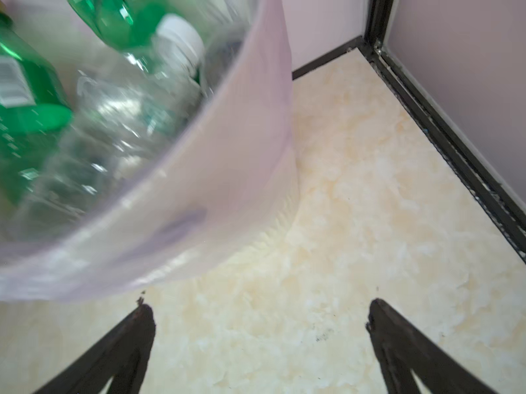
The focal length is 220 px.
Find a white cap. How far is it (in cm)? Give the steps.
Location: (174, 29)
Opposite edges: (177, 45), (193, 27)
Apparent size = sqrt((193 - 177)^2 + (45 - 27)^2) = 24 px
Actual size ≈ 1.8 cm
Distance from the camera = focal length * actual size / apparent size = 220 * 1.8 / 24 = 16.5 cm
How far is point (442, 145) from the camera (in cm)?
35.0
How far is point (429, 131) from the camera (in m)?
0.365
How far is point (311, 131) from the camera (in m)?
0.408
